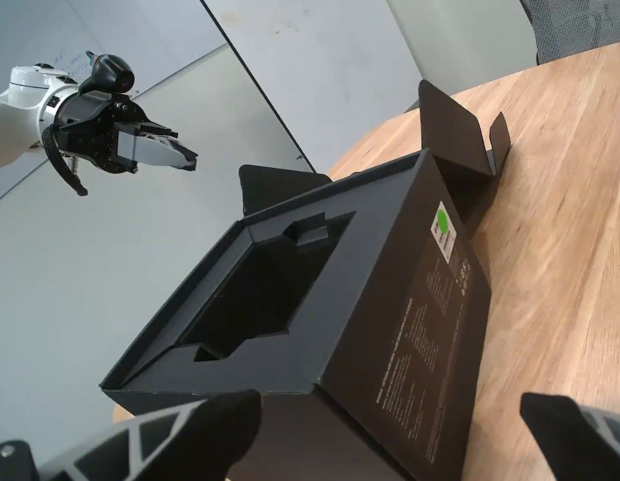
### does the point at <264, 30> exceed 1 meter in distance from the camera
Yep

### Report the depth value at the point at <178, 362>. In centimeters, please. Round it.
About 28 centimeters

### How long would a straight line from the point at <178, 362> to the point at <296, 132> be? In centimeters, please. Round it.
About 195 centimeters

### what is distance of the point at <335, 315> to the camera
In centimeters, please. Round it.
About 21 centimeters

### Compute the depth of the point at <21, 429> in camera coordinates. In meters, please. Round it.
About 1.60 meters

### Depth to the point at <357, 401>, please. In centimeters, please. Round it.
About 17 centimeters

